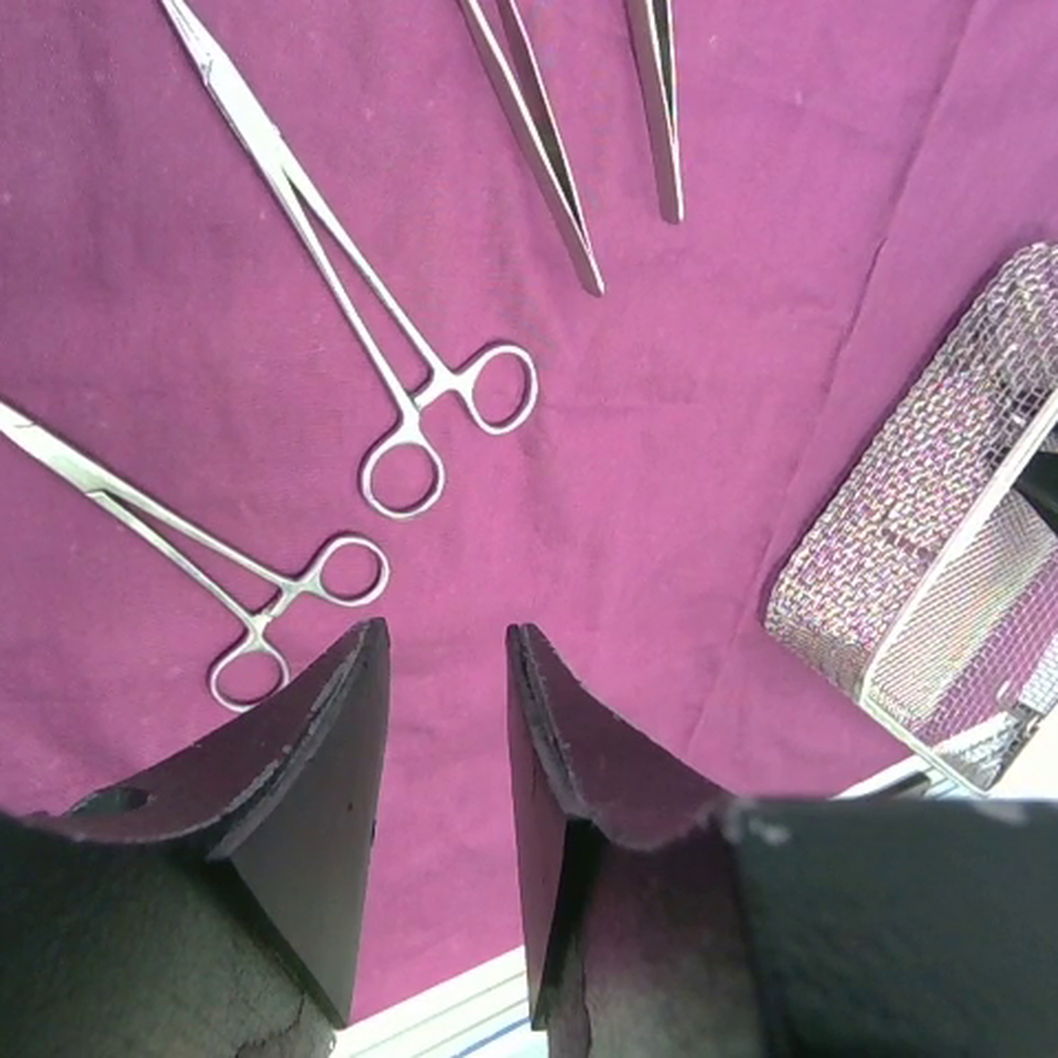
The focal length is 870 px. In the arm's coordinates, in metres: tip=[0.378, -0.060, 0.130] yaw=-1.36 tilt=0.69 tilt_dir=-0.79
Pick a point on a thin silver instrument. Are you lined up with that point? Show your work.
Thin silver instrument: at (120, 497)
Spot straight below the gripper: (224, 421)
Gap right in the image ~ -0.030 m
Gap up in the image ~ -0.013 m
Image right, in the arm's axes = (cos(yaw), sin(yaw)) = (cos(-1.36), sin(-1.36)) = (0.209, -0.978)
Image up, in the arm's axes = (-sin(yaw), cos(yaw)) = (0.978, 0.209)
Move = gap right * image right + gap up * image up = -0.030 * (0.209, -0.978) + (-0.013) * (0.978, 0.209) = (-0.019, 0.027) m
Target = tip + move = (0.378, -0.060) + (-0.019, 0.027) = (0.359, -0.033) m
Length of the move = sqrt((-0.019)**2 + 0.027**2) = 0.033 m
Lined up (within 0.02 m)? 0.033 >= 0.02, so no
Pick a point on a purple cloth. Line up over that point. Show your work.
Purple cloth: at (23, 199)
Spot straight below the gripper: (224, 421)
Gap right in the image ~ -0.036 m
Gap up in the image ~ 0.060 m
Image right, in the arm's axes = (cos(yaw), sin(yaw)) = (cos(-1.36), sin(-1.36)) = (0.209, -0.978)
Image up, in the arm's axes = (-sin(yaw), cos(yaw)) = (0.978, 0.209)
Move = gap right * image right + gap up * image up = -0.036 * (0.209, -0.978) + 0.060 * (0.978, 0.209) = (0.051, 0.048) m
Target = tip + move = (0.378, -0.060) + (0.051, 0.048) = (0.429, -0.012) m
Length of the move = sqrt(0.051**2 + 0.048**2) = 0.070 m
Lined up already (within 0.02 m)? 0.070 >= 0.02, so no
